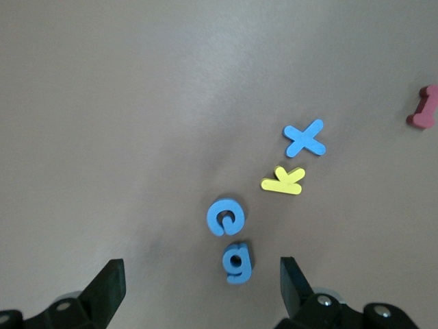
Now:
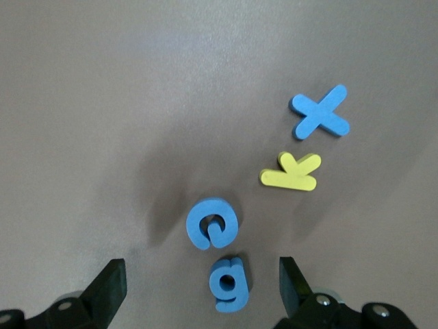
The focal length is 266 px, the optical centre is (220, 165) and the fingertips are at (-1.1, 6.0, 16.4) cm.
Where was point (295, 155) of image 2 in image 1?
[286, 168]
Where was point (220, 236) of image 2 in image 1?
[231, 226]
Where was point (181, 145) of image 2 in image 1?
[203, 159]
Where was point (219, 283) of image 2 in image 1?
[230, 262]
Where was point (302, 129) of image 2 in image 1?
[291, 150]
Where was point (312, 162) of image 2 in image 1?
[298, 173]
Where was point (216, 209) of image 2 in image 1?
[229, 206]
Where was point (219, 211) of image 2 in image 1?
[231, 208]
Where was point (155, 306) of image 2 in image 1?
[182, 278]
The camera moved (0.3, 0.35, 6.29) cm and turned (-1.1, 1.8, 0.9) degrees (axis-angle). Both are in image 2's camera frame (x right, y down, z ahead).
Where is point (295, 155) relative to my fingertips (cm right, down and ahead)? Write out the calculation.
In image 1: (286, 168)
Lens distortion: small
Without the rotation = (286, 168) rotated by (1.1, -1.8, -0.9) degrees = (277, 162)
Shift in x = 277 − 295 = -18 px
Pixels from centre = 277 − 220 = 57 px
Depth = (focal length × move right − pixels from centre × move ahead) ÷ shift = (266 × 0.3 − 57 × 6.29) ÷ (-18) = (79.8 − 358.53) ÷ (-18) = -278.73 ÷ (-18) = 15.5 cm
Right of the camera = (x − centre x) × depth ÷ focal length = (295 − 220) × 15.5 ÷ 266 = 4.4 cm
Down from the camera = (y − centre y) × depth ÷ focal length = (155 − 165) × 15.5 ÷ 266 = -0.6 cm
From the fingertips = (right, down, depth) − fingertips = (4.4, -0.6, 15.5) − (-1.1, 6.0, 16.4) = (5.5, -6.6, -0.9) cm
Between the fingers? no
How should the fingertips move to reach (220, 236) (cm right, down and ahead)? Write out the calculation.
In image 1: (231, 226)
Lens distortion: small
Without the rotation = (231, 226) rotated by (1.1, -1.8, -0.9) degrees = (224, 220)
Shift in y = 220 − 236 = -16 px
Pixels from centre = 220 − 165 = 55 px
Depth = (focal length × move down − pixels from centre × move ahead) ÷ shift = (266 × 0.35 − 55 × 6.29) ÷ (-16) = (93.1 − 345.95) ÷ (-16) = -252.85 ÷ (-16) = 15.8 cm
Right of the camera = (x − centre x) × depth ÷ focal length = (220 − 220) × 15.8 ÷ 266 = 0.0 cm
Down from the camera = (y − centre y) × depth ÷ focal length = (236 − 165) × 15.8 ÷ 266 = 4.2 cm
From the fingertips = (right, down, depth) − fingertips = (0.0, 4.2, 15.8) − (-1.1, 6.0, 16.4) = (1.1, -1.8, -0.6) cm
Between the fingers? maybe
